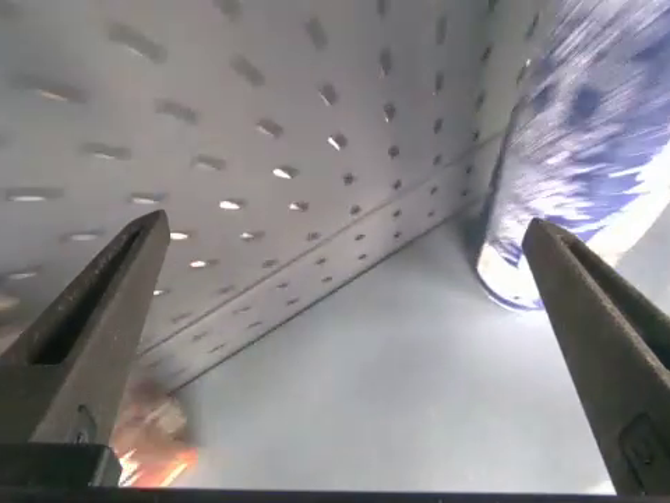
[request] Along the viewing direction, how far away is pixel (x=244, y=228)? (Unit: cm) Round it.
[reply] About 20 cm.
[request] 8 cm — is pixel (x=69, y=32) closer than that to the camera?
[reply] No.
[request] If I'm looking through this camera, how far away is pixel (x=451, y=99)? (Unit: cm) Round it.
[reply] About 21 cm.
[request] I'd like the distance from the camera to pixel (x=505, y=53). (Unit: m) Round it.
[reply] About 0.21 m.
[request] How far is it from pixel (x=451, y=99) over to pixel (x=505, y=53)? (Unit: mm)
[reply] About 30 mm.
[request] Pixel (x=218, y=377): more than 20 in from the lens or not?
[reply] No.
